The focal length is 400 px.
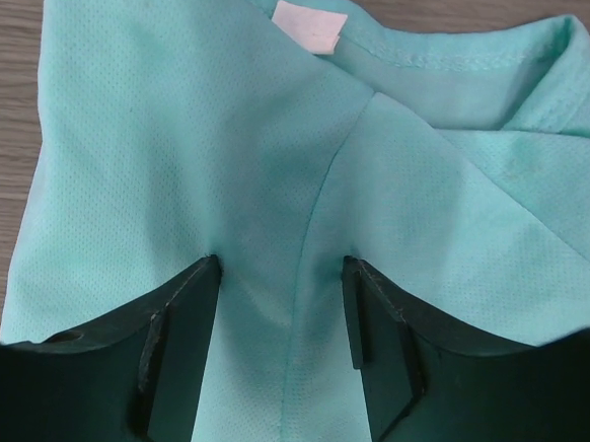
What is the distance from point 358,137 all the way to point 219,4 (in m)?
0.06

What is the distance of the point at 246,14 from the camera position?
5.05 inches

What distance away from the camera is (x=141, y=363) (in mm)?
74

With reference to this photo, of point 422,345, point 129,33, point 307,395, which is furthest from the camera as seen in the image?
point 307,395

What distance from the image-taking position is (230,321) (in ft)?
0.49

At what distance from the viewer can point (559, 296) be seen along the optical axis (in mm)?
156

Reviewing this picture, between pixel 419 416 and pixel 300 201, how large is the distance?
0.286ft

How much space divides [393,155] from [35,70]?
0.429ft

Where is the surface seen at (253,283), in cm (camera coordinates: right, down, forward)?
(-1.5, 2.3, 14.8)

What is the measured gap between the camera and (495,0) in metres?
0.14

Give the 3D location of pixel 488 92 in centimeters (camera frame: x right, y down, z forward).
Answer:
(7.1, -4.7, 14.7)

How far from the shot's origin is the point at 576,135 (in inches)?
5.88

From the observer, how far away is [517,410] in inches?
1.84

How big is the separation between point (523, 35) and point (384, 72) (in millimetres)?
51

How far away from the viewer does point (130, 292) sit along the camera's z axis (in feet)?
0.46

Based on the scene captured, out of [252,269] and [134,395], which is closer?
[134,395]

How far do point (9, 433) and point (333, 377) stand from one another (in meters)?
0.12

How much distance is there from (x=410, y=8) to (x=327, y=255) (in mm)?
92

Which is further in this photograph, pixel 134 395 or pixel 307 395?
pixel 307 395

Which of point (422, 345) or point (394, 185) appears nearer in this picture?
point (422, 345)

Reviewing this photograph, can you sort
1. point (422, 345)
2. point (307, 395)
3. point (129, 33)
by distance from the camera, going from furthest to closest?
1. point (307, 395)
2. point (129, 33)
3. point (422, 345)

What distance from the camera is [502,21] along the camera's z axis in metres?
0.14

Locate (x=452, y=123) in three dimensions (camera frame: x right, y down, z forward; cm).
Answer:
(5.9, -3.6, 14.8)
